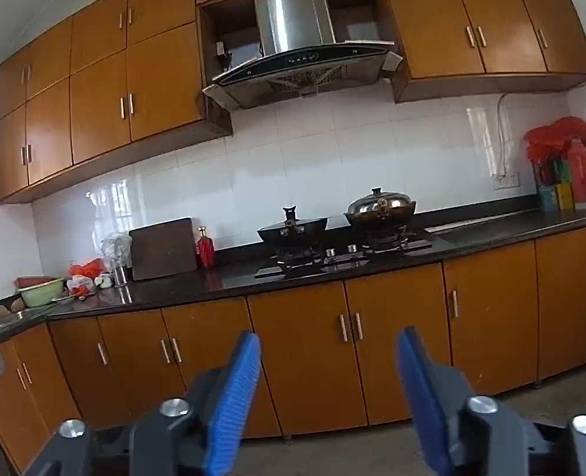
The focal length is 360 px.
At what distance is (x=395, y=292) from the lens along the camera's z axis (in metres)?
1.33

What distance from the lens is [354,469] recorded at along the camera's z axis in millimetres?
1206

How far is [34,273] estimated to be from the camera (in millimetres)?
2136

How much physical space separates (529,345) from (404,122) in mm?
1301

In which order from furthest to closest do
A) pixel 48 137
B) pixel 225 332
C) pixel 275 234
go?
pixel 48 137, pixel 275 234, pixel 225 332

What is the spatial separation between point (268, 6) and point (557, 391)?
232.0 centimetres

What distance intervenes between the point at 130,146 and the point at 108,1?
37.91 inches

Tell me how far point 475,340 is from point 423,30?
4.630 ft

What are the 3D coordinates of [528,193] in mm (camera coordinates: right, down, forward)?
(1351, -266, 1754)

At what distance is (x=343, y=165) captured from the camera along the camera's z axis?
6.174ft

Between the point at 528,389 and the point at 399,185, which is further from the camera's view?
the point at 399,185

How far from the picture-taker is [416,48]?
1.42m

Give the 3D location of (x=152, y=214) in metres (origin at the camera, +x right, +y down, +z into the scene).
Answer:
(-0.845, -0.140, 2.052)

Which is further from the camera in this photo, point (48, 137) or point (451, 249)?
point (48, 137)

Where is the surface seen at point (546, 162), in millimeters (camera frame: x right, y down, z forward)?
(1375, -430, 1595)

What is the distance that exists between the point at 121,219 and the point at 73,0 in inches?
61.72

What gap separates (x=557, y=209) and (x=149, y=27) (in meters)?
2.35

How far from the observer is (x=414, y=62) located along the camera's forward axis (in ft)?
4.68

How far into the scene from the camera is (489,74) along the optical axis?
1.39m

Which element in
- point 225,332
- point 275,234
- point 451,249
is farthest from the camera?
point 275,234

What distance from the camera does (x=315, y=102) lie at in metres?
1.87

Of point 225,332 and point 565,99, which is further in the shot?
point 565,99

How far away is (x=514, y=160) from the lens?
1.75 meters
